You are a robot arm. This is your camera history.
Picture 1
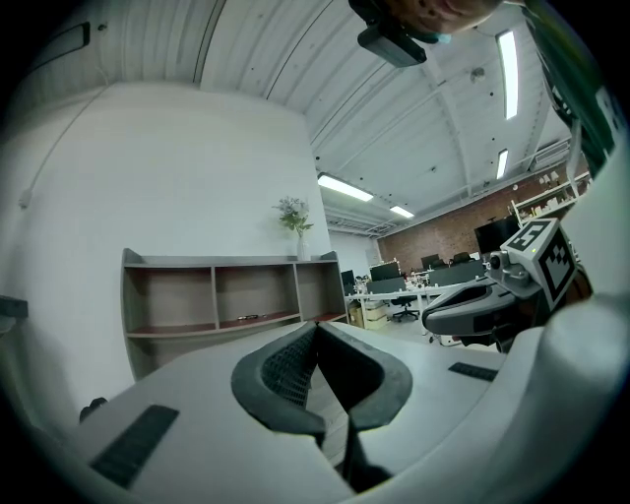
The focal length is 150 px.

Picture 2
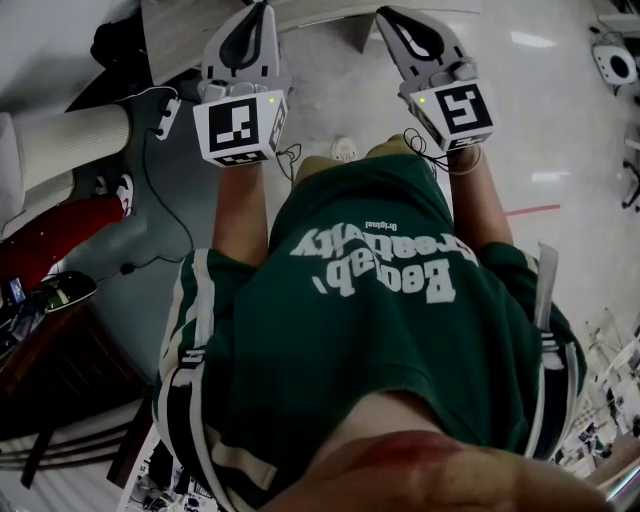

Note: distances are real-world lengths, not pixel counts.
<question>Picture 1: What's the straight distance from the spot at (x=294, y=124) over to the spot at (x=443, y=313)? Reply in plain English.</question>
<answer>Close to 7.0 feet.</answer>
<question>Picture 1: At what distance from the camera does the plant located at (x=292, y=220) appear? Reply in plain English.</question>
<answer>The depth is 2.6 feet.</answer>
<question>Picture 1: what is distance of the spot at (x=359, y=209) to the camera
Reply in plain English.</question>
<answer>16.8 feet or so.</answer>
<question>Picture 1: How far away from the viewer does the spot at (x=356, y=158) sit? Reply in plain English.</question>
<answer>9.3 feet.</answer>
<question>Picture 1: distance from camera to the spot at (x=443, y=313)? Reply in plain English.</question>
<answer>The depth is 0.5 feet.</answer>
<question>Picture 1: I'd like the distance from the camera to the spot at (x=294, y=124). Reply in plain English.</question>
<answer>4.8 feet.</answer>
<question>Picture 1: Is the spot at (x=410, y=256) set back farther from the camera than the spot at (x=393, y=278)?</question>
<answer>Yes.</answer>
